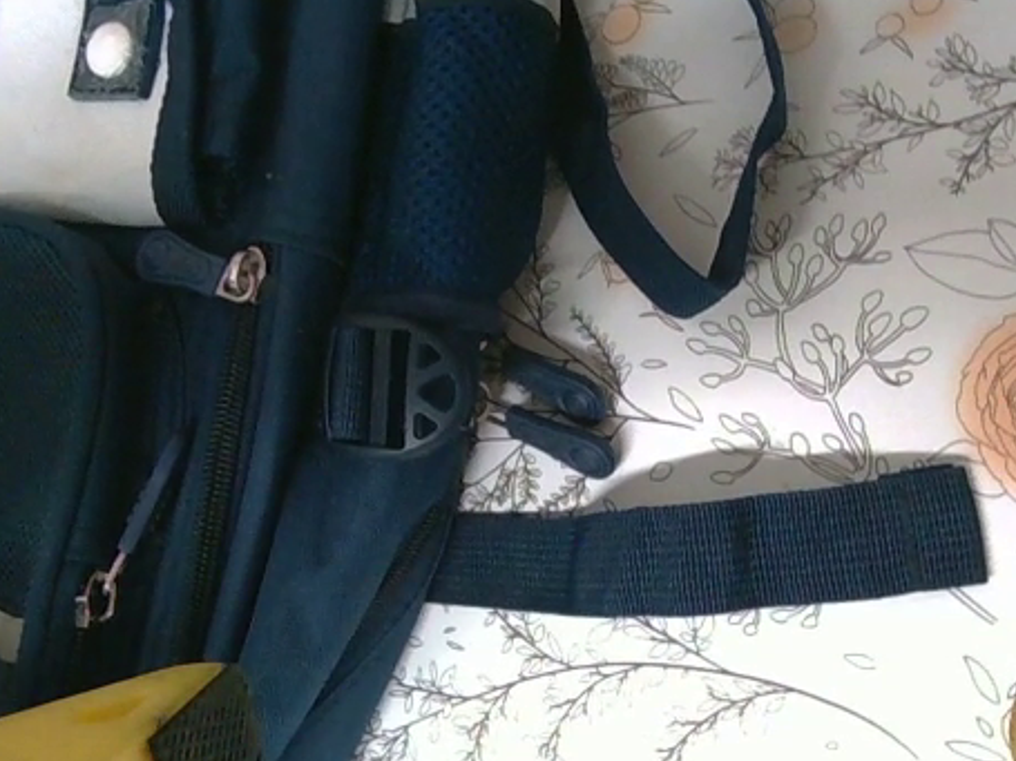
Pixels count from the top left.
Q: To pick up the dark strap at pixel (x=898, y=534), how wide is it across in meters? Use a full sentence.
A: To grasp the dark strap at pixel (x=898, y=534), the gripper must open about 0.025 metres.
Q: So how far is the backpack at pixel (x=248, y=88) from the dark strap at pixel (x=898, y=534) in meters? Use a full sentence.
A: distance from the backpack at pixel (x=248, y=88) to the dark strap at pixel (x=898, y=534) is roughly 0.181 metres
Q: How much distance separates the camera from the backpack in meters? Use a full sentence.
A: The z-distance from the camera to the backpack is 0.207 metres.
